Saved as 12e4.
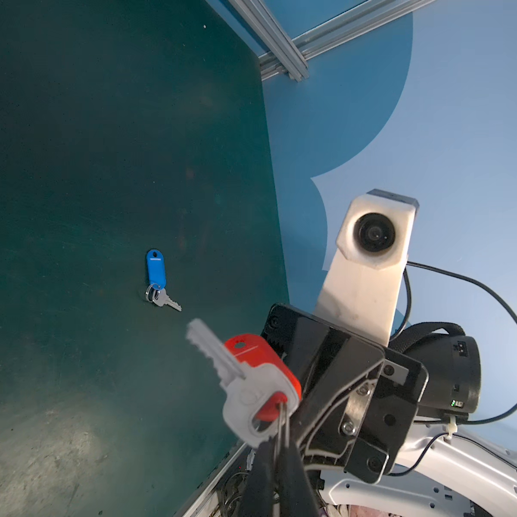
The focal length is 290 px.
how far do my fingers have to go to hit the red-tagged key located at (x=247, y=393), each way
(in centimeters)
1.0 centimeters to the left, 0.5 centimeters up, 1.9 centimeters forward

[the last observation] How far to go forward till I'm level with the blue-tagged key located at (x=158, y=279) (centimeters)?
about 26.8 centimeters

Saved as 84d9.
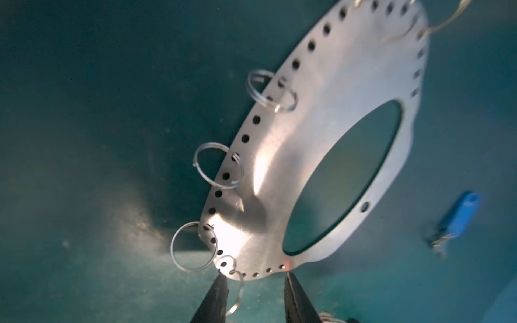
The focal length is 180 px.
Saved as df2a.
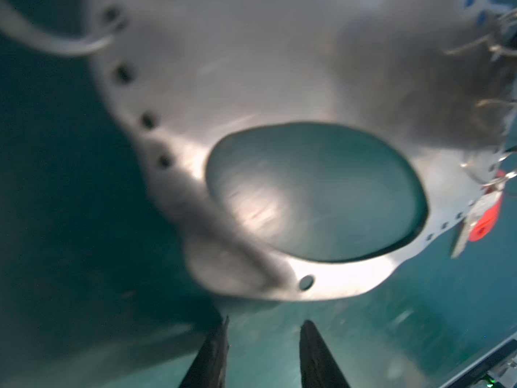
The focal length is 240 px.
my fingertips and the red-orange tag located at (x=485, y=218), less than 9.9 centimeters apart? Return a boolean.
false

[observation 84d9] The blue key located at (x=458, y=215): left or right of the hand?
right

